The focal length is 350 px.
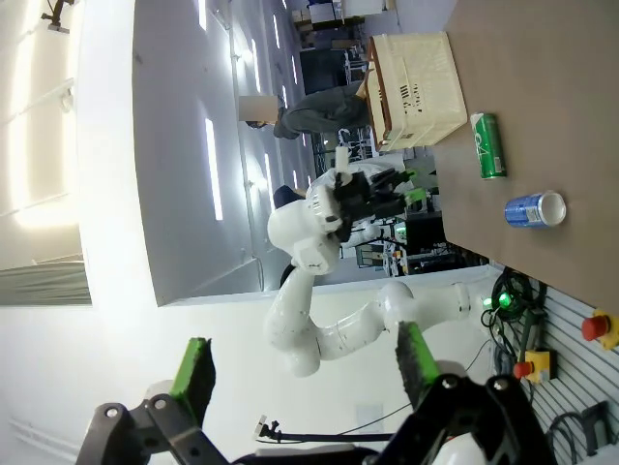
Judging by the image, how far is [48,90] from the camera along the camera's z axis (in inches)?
102.68

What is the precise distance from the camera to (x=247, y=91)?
401.7 centimetres

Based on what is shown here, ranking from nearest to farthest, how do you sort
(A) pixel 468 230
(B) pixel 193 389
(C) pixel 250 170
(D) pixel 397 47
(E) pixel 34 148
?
(B) pixel 193 389 → (D) pixel 397 47 → (A) pixel 468 230 → (E) pixel 34 148 → (C) pixel 250 170

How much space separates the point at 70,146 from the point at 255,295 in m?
2.437

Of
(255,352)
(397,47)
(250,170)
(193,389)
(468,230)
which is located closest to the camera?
(193,389)

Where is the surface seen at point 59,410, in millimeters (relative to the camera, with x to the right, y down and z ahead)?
(-2299, 1569, 2318)

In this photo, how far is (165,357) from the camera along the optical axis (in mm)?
2089

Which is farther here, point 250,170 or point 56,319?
point 250,170

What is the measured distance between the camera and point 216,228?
9.993 feet

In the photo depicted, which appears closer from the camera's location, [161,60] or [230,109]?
[161,60]

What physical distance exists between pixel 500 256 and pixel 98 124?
2.412m

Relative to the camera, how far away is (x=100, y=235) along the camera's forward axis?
6.767ft

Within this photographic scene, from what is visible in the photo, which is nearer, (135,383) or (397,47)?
(397,47)

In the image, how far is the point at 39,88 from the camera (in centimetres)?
260.3

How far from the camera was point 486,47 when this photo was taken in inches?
21.88

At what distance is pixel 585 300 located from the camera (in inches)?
14.80

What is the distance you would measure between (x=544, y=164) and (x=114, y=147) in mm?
2309

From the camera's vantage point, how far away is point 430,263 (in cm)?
307.9

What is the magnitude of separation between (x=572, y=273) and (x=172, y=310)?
2097 mm

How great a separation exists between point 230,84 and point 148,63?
1.636 meters

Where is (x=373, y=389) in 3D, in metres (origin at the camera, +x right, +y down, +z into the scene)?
(0.388, 0.918, 1.961)

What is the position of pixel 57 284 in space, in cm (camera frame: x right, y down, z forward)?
(-223.1, 40.1, 249.0)

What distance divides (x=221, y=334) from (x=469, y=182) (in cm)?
168.6
